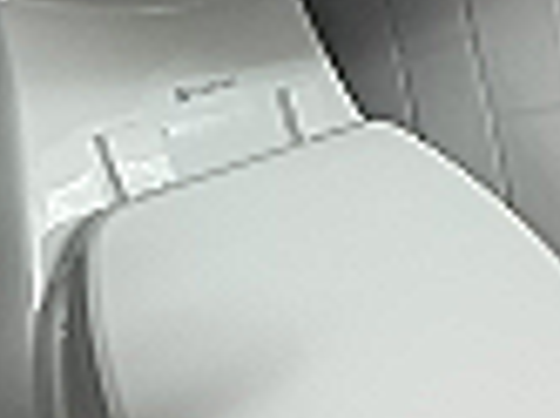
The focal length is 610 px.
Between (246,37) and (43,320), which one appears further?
(246,37)

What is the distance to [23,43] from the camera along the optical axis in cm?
32.0

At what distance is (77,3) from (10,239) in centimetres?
13.0

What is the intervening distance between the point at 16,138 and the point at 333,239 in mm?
178

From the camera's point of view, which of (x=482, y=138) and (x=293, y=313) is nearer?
(x=293, y=313)

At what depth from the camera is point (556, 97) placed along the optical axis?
1.521 feet

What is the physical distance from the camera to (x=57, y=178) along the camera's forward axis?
12.58 inches

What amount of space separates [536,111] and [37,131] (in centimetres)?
36.9

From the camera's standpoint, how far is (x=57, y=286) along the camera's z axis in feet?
1.025

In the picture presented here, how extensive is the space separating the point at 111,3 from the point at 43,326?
177 mm

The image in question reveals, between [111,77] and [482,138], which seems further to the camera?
[482,138]

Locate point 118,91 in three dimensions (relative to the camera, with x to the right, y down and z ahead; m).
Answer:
(-0.088, -0.065, 0.348)

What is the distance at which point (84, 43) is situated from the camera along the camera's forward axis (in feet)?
1.113

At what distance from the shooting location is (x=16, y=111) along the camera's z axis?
0.315 meters

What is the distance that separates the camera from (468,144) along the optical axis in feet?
1.714

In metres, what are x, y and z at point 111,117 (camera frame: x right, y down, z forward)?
(-0.091, -0.049, 0.343)

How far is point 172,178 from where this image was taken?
0.359m

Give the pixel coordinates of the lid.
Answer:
(360, 326)
